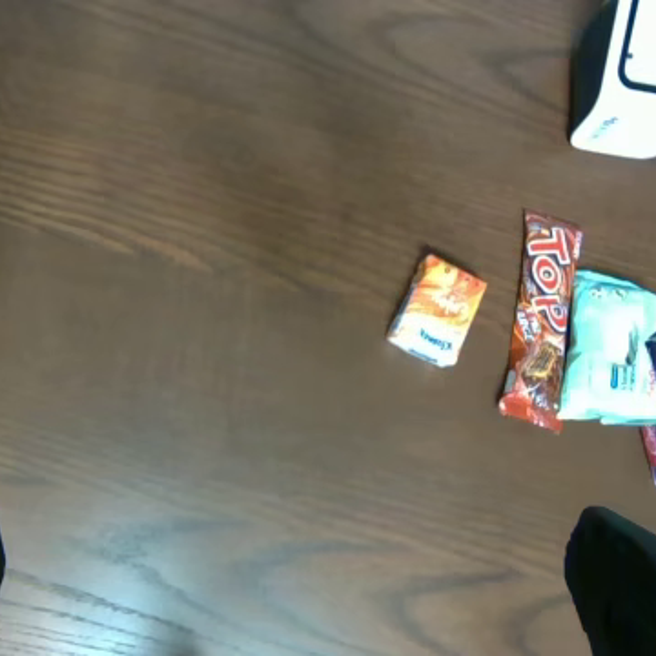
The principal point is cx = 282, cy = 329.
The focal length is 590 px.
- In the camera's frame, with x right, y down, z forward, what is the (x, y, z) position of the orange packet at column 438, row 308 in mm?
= (121, -15, 459)
